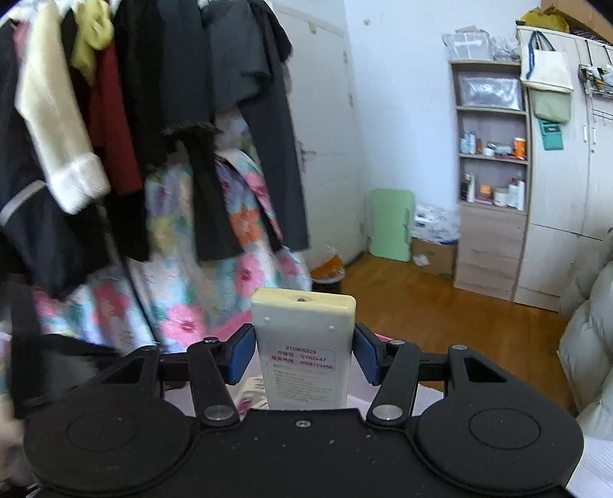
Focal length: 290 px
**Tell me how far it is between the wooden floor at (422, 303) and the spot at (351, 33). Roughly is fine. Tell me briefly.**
Straight line: 2.2 m.

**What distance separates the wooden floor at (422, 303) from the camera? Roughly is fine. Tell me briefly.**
Roughly 1.7 m.

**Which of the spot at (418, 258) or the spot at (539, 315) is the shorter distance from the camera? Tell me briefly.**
Pretty sure it's the spot at (539, 315).

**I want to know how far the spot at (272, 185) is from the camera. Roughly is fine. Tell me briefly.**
The spot at (272, 185) sits about 0.9 m away.

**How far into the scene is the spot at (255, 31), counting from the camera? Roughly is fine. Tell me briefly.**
I'd estimate 0.7 m.

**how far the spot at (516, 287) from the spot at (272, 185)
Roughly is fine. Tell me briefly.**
That's roughly 1.6 m.

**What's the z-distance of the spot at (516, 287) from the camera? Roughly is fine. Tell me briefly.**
Roughly 1.5 m from the viewpoint.

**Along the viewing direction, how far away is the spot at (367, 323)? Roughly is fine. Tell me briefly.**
The camera is 1.6 m from the spot at (367, 323).

